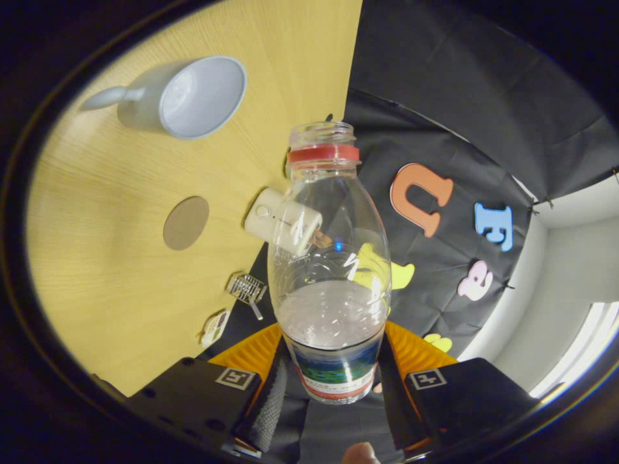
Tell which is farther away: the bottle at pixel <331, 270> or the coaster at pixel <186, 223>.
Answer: The coaster
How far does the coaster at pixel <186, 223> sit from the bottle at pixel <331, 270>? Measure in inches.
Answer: 14.2 in
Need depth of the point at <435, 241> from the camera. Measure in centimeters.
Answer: 87.6 cm
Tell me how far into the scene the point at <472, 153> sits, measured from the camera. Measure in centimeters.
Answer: 83.8 cm
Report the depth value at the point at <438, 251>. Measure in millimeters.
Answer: 877 mm
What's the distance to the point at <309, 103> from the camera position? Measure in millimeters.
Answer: 502 mm
